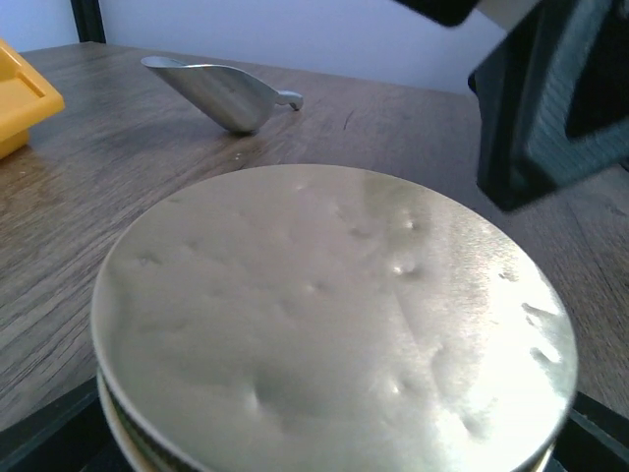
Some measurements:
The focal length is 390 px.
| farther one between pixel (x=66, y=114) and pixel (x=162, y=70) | pixel (x=66, y=114) |
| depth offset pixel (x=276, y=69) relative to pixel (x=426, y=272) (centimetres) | 48.2 |
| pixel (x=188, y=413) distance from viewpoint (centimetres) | 4.9 |
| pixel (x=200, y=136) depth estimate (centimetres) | 31.2 |
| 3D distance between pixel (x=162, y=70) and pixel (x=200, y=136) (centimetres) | 7.3 |
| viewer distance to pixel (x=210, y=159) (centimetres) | 27.4 |
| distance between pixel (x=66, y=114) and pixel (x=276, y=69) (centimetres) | 31.1 |
